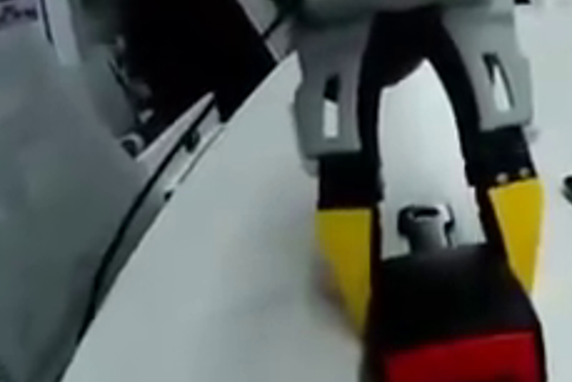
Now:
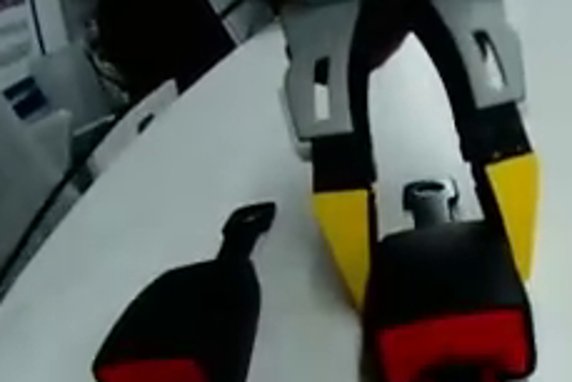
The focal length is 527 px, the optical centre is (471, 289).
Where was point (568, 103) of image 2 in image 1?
out of view
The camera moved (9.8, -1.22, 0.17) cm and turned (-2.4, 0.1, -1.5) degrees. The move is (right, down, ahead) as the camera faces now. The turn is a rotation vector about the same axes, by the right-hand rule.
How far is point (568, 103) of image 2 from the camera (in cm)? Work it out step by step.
Match in image 1: out of view, so can't triangulate
Depth ≈ 38.4 cm
